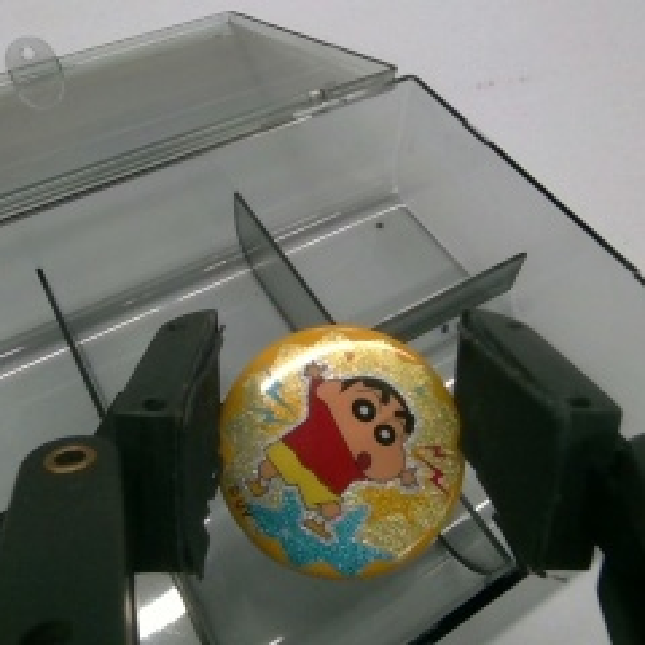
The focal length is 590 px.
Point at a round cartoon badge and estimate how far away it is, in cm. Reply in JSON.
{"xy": [339, 479], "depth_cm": 8.8}
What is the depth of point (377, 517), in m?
0.086
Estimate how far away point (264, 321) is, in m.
0.174
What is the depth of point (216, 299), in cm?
17.8
